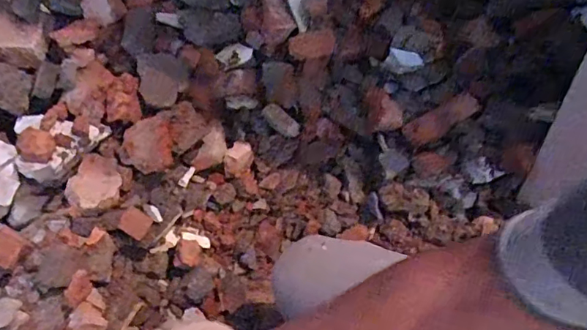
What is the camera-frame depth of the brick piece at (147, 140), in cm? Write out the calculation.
Edge pixels: (147, 117), (147, 174)
Physical size across the line of sight ≈ 8.8 cm
Size in pixels = 174 - 117 = 57 px
Focal length ≈ 520 px
Distance = focal length · physical size / size in pixels = 520 · 8.8 / 57 = 80.3 cm
